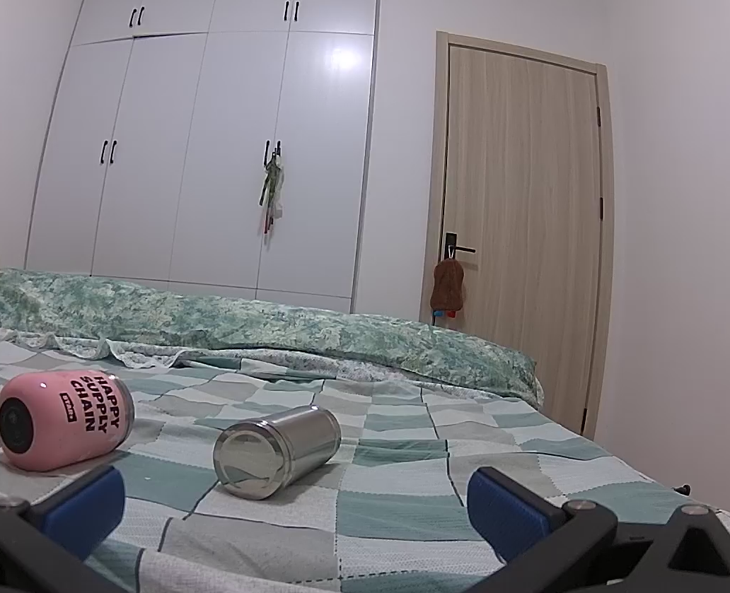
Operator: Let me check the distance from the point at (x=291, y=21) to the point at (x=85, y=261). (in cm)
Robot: 166.2 cm
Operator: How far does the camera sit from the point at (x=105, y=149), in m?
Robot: 2.456 m
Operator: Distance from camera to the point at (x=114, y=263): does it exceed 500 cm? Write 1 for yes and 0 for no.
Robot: 0
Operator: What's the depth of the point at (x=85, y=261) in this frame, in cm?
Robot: 241.1 cm
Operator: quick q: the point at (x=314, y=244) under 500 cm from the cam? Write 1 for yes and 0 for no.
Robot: 1
